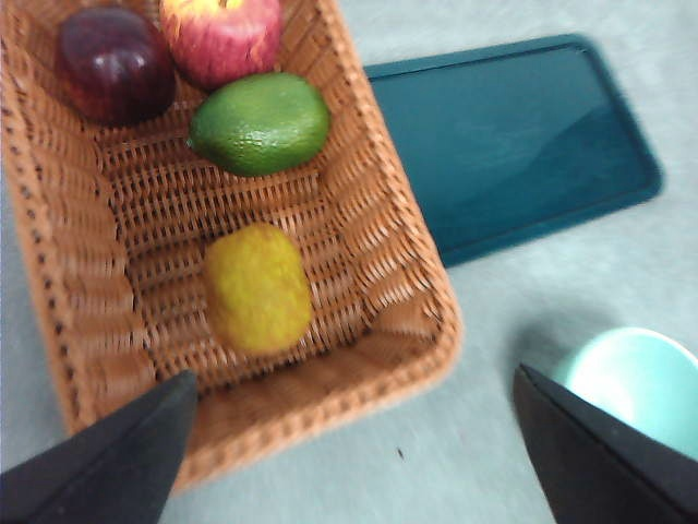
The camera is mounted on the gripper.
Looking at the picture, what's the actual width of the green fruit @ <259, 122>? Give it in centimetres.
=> 5.5 centimetres
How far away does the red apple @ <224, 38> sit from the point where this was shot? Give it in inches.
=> 10.8 inches
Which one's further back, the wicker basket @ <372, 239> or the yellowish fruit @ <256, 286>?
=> the wicker basket
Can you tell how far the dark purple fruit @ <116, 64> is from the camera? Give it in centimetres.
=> 26.0 centimetres
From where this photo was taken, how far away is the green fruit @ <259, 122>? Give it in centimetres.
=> 27.8 centimetres
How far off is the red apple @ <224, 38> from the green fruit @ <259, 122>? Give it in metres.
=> 0.048 metres
